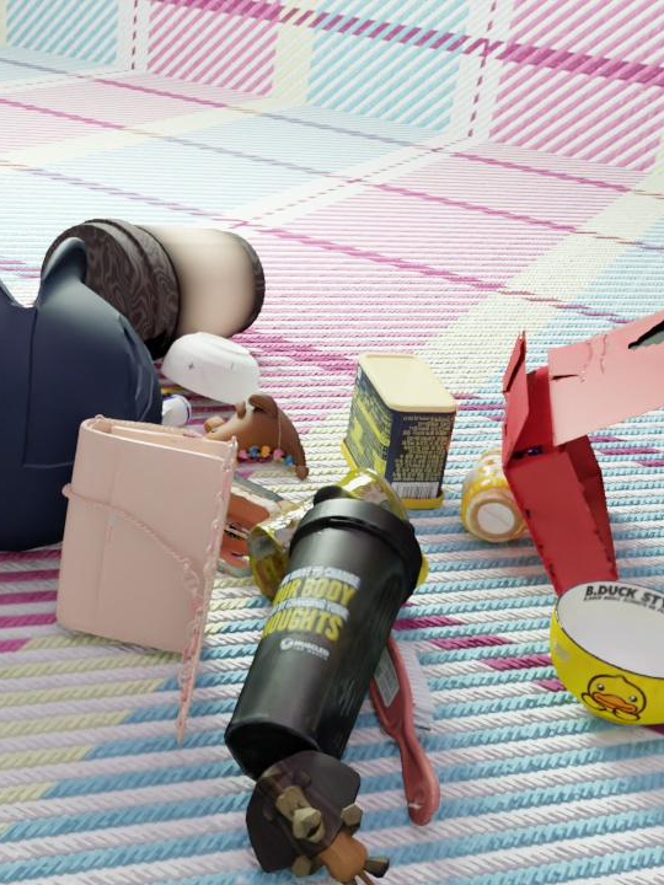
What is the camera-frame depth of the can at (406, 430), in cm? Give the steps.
Edges: (406, 354), (407, 507)
Physical span parallel to the image plane: about 14.7 cm
Span in the image = sqrt((407 - 406)^2 + (507 - 354)^2) = 153 px
Focal length: about 1130 px
Depth = focal length * physical span / span in the image = 1130 * 14.7 / 153 = 108.6 cm
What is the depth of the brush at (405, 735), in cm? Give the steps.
Edges: (381, 656), (428, 823)
Physical span parallel to the image plane: about 11.5 cm
Span in the image = sqrt((428 - 381)^2 + (823 - 656)^2) = 173 px
Depth = focal length * physical span / span in the image = 1130 * 11.5 / 173 = 75.1 cm
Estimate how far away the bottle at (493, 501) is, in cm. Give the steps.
Edges: (482, 454), (513, 539)
Physical span parallel to the image plane: about 8.3 cm
Span in the image = sqrt((513 - 482)^2 + (539 - 454)^2) = 90 px
Depth = focal length * physical span / span in the image = 1130 * 8.3 / 90 = 104.2 cm
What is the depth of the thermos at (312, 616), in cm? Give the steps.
Edges: (374, 503), (256, 779)
Physical span parallel to the image plane: about 20.3 cm
Span in the image = sqrt((374 - 256)^2 + (779 - 503)^2) = 300 px
Depth = focal length * physical span / span in the image = 1130 * 20.3 / 300 = 76.5 cm
